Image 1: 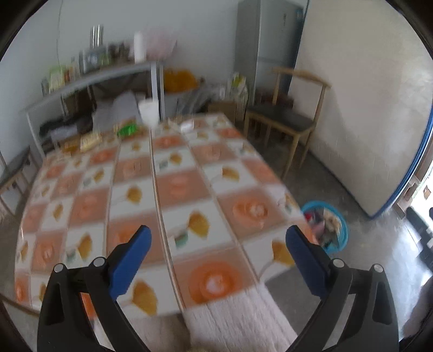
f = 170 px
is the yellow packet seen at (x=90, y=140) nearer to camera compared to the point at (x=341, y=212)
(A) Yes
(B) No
A
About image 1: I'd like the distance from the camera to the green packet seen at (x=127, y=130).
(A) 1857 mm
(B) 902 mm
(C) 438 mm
C
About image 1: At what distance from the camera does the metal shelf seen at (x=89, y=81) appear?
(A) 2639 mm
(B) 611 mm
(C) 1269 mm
B
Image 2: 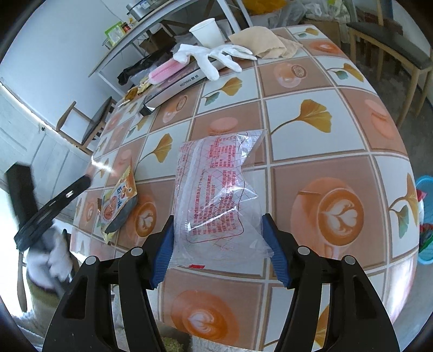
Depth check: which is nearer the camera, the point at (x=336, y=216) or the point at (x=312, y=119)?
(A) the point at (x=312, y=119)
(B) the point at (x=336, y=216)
B
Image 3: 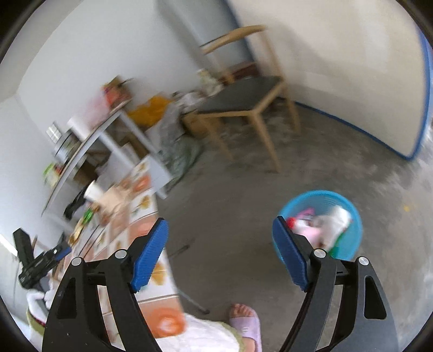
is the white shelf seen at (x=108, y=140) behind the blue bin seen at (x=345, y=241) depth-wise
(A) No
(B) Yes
B
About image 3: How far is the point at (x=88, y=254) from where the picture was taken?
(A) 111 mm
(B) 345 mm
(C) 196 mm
B
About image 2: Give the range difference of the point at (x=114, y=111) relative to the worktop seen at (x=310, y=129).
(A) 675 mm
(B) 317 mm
B
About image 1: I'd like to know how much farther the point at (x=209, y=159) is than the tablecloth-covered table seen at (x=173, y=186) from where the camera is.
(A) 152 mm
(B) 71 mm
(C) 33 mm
B
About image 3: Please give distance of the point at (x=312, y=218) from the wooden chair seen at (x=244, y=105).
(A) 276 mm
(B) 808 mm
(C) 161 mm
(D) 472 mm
D
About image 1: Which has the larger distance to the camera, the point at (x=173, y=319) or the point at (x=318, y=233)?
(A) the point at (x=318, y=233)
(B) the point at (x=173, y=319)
A
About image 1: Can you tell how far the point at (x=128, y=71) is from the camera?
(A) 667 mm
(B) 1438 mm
A
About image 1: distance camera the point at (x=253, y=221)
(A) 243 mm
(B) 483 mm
A
